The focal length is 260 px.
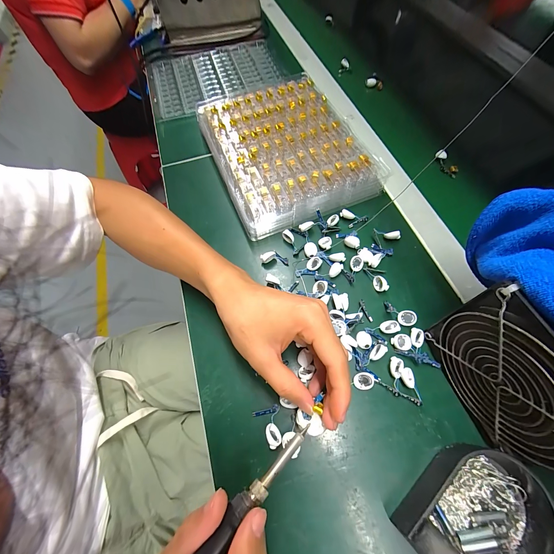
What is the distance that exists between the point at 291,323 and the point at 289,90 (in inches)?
15.44

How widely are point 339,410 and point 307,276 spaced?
0.157 metres

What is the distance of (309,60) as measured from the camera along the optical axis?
0.537 m

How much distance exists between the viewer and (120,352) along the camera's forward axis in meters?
0.436

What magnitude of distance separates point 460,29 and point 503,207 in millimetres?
1369

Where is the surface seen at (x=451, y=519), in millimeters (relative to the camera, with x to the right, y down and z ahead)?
(136, 188, 192)

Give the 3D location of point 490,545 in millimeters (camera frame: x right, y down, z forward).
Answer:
(159, 200, 183)

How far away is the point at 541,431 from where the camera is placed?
0.168m

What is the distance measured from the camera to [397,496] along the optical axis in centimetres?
20.7

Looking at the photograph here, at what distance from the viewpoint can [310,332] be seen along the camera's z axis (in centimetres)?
19.1

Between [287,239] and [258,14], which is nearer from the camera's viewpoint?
[287,239]

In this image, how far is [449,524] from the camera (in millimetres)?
191

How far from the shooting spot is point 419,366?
0.252 metres

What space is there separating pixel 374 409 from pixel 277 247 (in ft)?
0.681

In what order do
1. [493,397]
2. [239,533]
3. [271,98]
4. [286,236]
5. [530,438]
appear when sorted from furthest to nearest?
[271,98]
[286,236]
[493,397]
[530,438]
[239,533]

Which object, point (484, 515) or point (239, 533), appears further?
point (484, 515)

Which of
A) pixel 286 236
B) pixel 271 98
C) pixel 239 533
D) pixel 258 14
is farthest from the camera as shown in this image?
pixel 258 14

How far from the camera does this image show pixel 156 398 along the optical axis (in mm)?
397

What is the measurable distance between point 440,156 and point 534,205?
25.0 cm

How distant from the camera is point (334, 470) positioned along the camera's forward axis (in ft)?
0.717

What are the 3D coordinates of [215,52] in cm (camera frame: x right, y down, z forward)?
(-12.4, -45.6, 54.5)

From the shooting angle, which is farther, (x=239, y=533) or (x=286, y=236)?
(x=286, y=236)

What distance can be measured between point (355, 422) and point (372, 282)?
0.148 m
